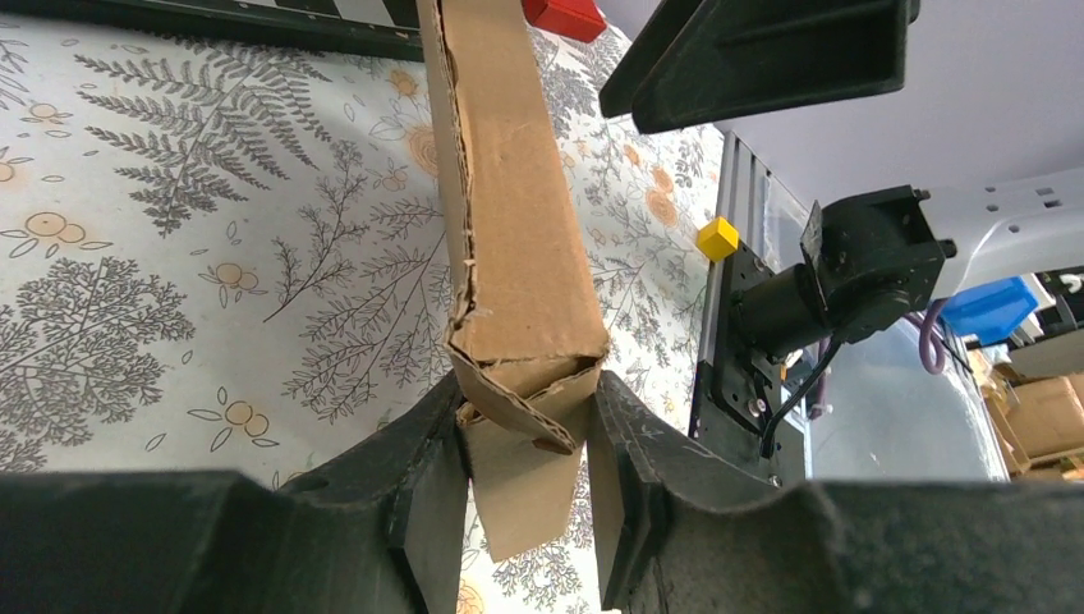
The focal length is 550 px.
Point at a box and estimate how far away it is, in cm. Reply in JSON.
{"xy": [528, 339], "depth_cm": 11.3}
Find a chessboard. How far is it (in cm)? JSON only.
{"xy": [280, 28], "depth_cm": 28.3}
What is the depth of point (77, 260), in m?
0.198
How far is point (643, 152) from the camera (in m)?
0.509
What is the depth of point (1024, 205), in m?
0.342
